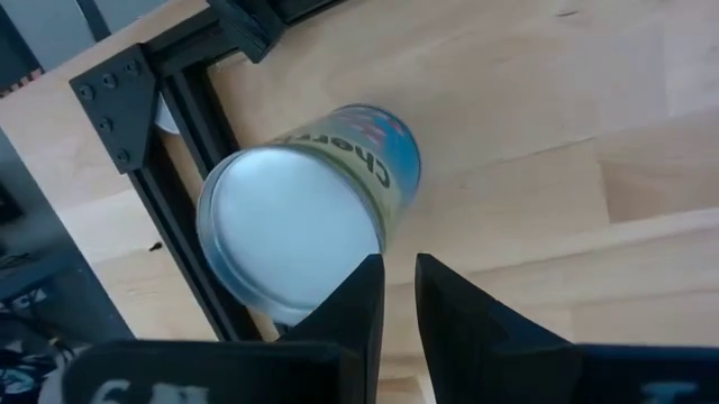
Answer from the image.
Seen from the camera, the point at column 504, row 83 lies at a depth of 172 mm.
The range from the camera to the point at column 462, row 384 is 67 mm.
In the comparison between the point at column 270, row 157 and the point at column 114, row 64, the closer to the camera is the point at column 270, row 157.
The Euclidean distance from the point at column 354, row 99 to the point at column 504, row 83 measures 76 mm.
